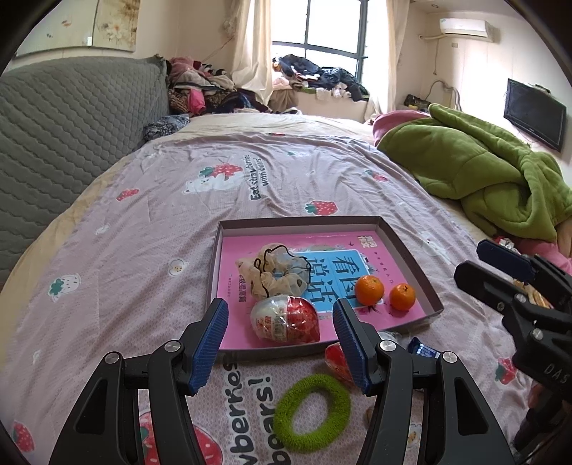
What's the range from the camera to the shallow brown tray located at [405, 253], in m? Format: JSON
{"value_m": 0.329}

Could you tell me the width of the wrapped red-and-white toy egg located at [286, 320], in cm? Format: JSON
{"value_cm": 7.1}

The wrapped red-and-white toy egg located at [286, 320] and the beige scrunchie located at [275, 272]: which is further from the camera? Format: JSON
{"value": "beige scrunchie"}

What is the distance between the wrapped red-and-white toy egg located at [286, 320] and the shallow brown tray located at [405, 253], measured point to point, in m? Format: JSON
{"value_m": 0.242}

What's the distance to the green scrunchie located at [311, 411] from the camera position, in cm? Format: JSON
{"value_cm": 16.8}

